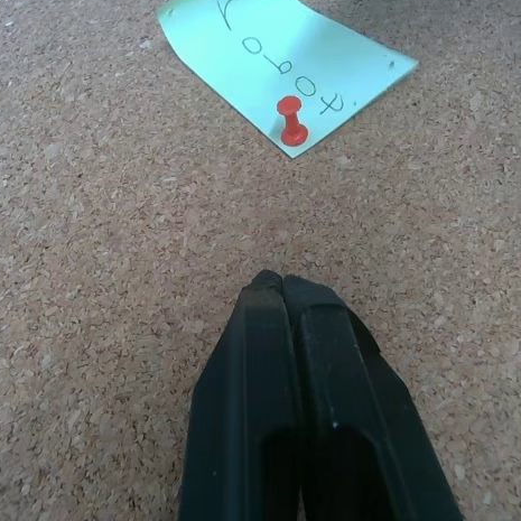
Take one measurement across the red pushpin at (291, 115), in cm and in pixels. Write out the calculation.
Physical size ≈ 1.5 cm
Edge pixels: (289, 97), (296, 146)
Size in the image = sqrt((296 - 289)^2 + (146 - 97)^2) = 49 px
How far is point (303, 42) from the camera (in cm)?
14.9
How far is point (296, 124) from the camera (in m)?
0.123
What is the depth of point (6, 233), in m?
0.120
